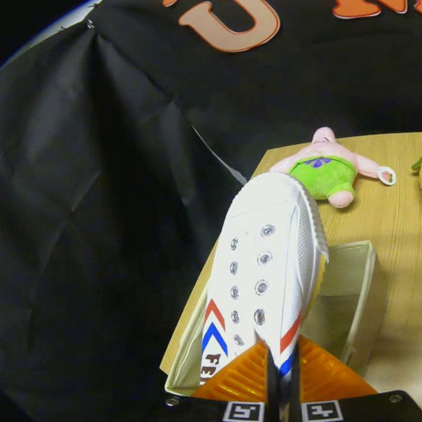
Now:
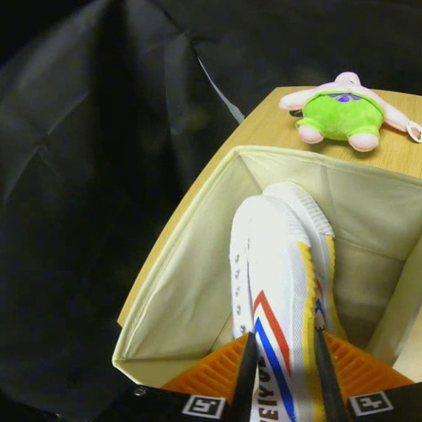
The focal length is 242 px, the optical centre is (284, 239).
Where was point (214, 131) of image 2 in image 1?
[221, 200]
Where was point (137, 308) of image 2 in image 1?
[180, 353]
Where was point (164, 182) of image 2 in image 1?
[185, 247]
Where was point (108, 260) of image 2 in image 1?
[142, 319]
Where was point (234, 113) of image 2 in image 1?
[238, 178]
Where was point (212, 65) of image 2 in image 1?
[207, 133]
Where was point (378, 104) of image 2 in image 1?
[347, 161]
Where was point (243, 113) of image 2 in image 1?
[245, 176]
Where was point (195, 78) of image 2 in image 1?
[194, 147]
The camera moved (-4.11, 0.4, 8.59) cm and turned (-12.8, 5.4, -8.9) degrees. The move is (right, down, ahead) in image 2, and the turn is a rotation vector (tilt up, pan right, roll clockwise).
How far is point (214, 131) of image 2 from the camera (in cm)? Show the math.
In image 1: (221, 200)
Lens distortion: too large to triangulate
Estimated depth ≈ 96.2 cm
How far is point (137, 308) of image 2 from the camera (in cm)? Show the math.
In image 1: (180, 353)
Lens distortion: too large to triangulate
Estimated depth ≈ 17.5 cm
